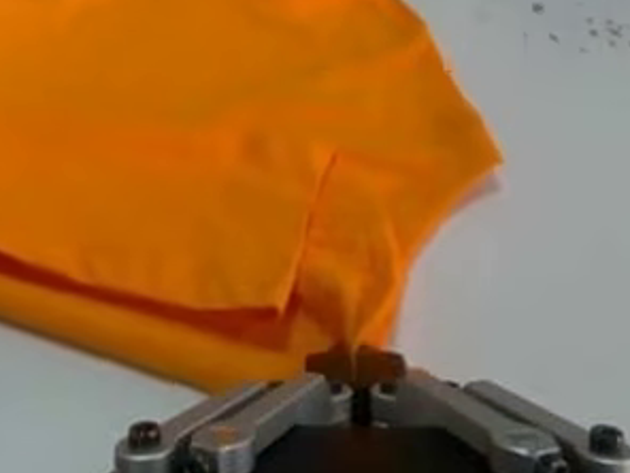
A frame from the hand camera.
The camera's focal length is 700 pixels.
The photo places the shirt at <58, 120> at a depth of 288 mm.
From the lens, pixel <258, 199> is about 274 mm away.
Between pixel <188, 15> and the shirt at <58, 120>, the distance is 115 mm.
The actual distance between pixel <69, 173> and pixel <439, 47> is close to 234 mm.
The range from the camera to pixel <439, 47> is 405 mm.
